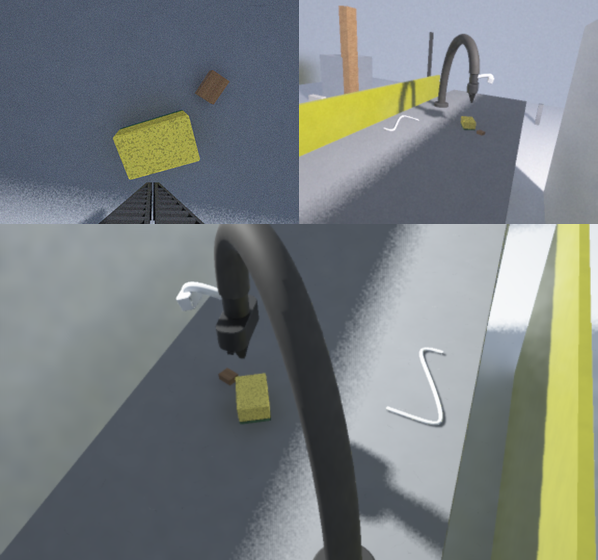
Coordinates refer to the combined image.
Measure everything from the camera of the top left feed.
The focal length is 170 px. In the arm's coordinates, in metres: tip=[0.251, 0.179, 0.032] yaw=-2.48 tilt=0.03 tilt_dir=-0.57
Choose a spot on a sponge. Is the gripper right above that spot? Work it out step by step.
Sponge: at (156, 145)
Spot straight below the gripper: (154, 146)
Error right in the image: about 0.003 m
Error up in the image: about 0.000 m
Image right, in the arm's axes = (cos(yaw), sin(yaw)) = (cos(-2.48), sin(-2.48)) = (-0.789, -0.614)
Image up, in the arm's axes = (-sin(yaw), cos(yaw)) = (0.614, -0.789)
Move = error right * image right + error up * image up = 0.003 * (-0.789, -0.614) + 0.000 * (0.614, -0.789) = (-0.002, -0.002) m
Target = tip + move = (0.251, 0.179) + (-0.002, -0.002) = (0.249, 0.177) m
Length of the move = sqrt((-0.002)^2 + (-0.002)^2) = 0.003 m
Lined up (within 0.02 m)? 0.003 < 0.02, so yes
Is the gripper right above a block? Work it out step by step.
Block: at (212, 87)
Spot straight below the gripper: (154, 146)
Error right in the image: about 0.065 m
Error up in the image: about 0.062 m
Image right, in the arm's axes = (cos(yaw), sin(yaw)) = (cos(-2.48), sin(-2.48)) = (-0.789, -0.614)
Image up, in the arm's axes = (-sin(yaw), cos(yaw)) = (0.614, -0.789)
Move = error right * image right + error up * image up = 0.065 * (-0.789, -0.614) + 0.062 * (0.614, -0.789) = (-0.013, -0.089) m
Target = tip + move = (0.251, 0.179) + (-0.013, -0.089) = (0.238, 0.090) m
Length of the move = sqrt((-0.013)^2 + (-0.089)^2) = 0.090 m
Lined up (within 0.02 m)? 0.090 >= 0.02, so no
